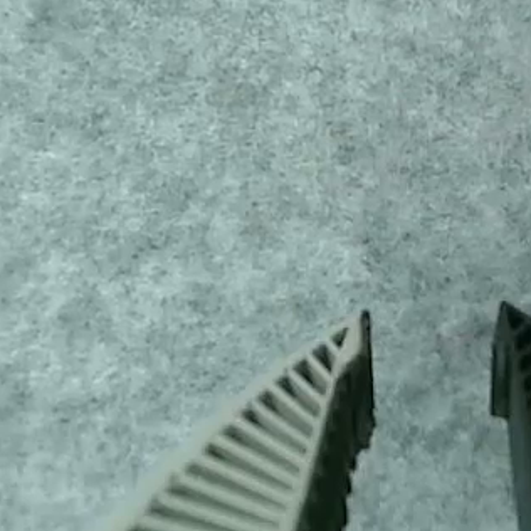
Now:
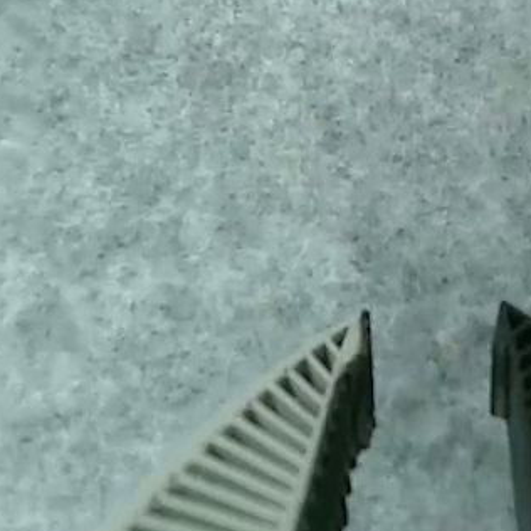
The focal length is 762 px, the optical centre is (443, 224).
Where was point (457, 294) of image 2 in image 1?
[459, 291]
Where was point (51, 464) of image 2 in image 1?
[87, 443]
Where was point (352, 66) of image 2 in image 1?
[364, 87]
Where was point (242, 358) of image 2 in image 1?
[263, 349]
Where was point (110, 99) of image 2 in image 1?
[145, 117]
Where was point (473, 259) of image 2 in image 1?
[473, 261]
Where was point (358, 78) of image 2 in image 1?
[369, 98]
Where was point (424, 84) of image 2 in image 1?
[428, 104]
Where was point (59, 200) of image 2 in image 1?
[99, 206]
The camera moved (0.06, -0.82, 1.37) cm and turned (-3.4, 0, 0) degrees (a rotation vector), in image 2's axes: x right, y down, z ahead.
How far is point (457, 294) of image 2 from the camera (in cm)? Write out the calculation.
Same point in image 1: (459, 291)
Lens distortion: small
Corrected for the turn = (459, 291) rotated by (3.4, 0, 0) degrees = (459, 246)
Disparity in y = 246 - 294 = -48 px
Pixels from centre = 246 - 224 = 22 px
Depth = (focal length · move down - pixels from centre · move ahead) / disparity = (762 · (-0.82) - 22 · 1.37) / (-48) = (-624.84 - 30.14) / (-48) = -654.98 / (-48) = 13.6 cm
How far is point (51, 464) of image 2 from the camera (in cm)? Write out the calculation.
Same point in image 1: (87, 443)
Lens distortion: small
Corrected for the turn = (87, 443) rotated by (3.4, 0, 0) degrees = (92, 395)
Disparity in y = 395 - 464 = -69 px
Pixels from centre = 395 - 224 = 171 px
Depth = (focal length · move down - pixels from centre · move ahead) / disparity = (762 · (-0.82) - 171 · 1.37) / (-69) = (-624.84 - 234.27) / (-69) = -859.11 / (-69) = 12.5 cm
